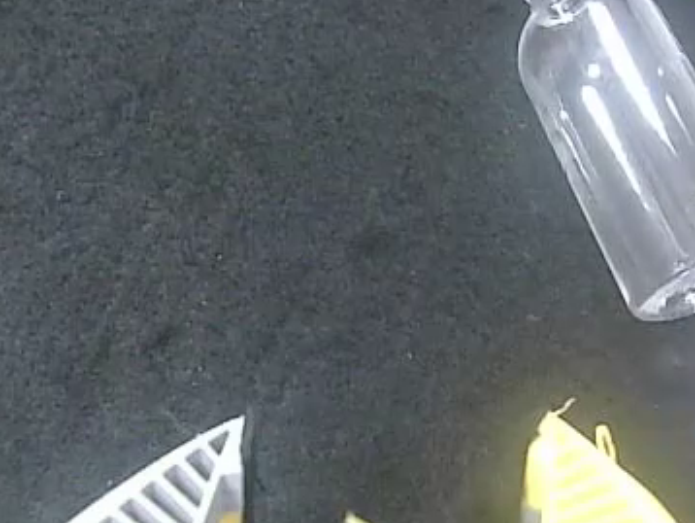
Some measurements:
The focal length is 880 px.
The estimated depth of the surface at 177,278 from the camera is 21.9 centimeters.
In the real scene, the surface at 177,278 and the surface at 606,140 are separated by 11.5 centimeters, point to point.
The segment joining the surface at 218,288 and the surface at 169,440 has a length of 4.0 centimeters.
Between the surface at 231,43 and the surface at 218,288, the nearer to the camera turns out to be the surface at 218,288.
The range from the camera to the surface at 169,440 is 20.0 centimeters.
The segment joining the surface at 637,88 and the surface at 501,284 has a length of 6.1 centimeters.
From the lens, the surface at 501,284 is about 23.8 centimeters away.
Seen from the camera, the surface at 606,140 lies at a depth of 22.8 centimeters.
